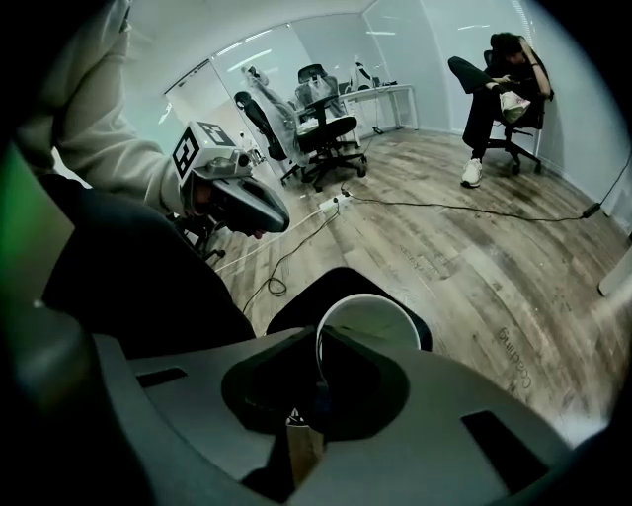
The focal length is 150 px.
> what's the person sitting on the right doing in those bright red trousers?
The trousers are black, not red.
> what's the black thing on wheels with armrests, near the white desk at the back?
It's an office swivel chair.
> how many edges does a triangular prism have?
9 edges
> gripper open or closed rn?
The gripper looks closed or nearly so, with its dark pads close together.
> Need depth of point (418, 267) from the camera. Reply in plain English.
Around 463mm.
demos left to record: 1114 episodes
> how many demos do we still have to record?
There are 1114 episodes left to record.
